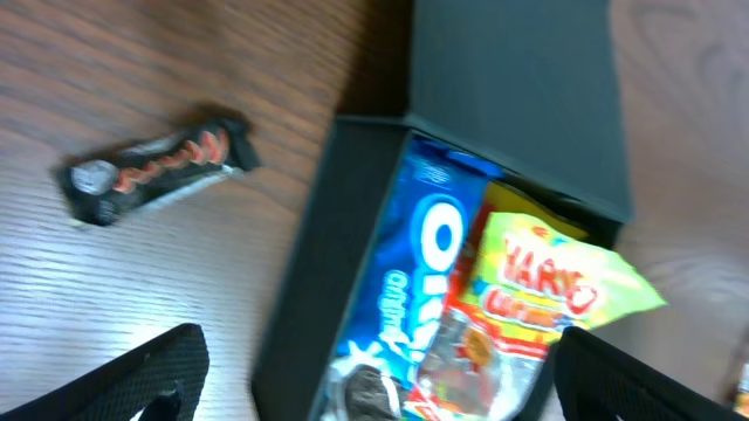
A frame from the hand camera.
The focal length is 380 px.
If the small black snack packet located at (131, 177) is tapped gently on its left side as the camera sees it, so it shifts a bit, are the Oreo packet located at (446, 176) and the small black snack packet located at (131, 177) closer together or further apart afterwards?
=> closer together
After mirroring the image horizontally, which of the two has the larger x coordinate, the small black snack packet located at (131, 177) or the Oreo packet located at (446, 176)?
=> the small black snack packet
